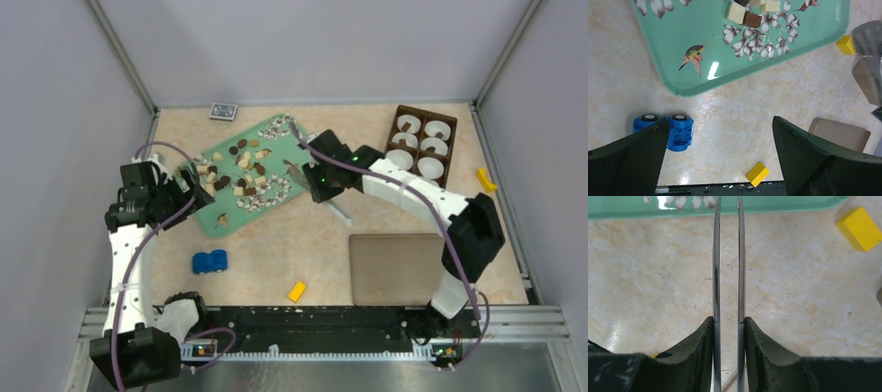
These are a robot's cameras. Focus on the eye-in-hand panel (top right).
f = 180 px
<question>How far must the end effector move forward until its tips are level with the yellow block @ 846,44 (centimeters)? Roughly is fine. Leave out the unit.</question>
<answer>29</answer>
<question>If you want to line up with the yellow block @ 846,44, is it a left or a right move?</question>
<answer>right</answer>
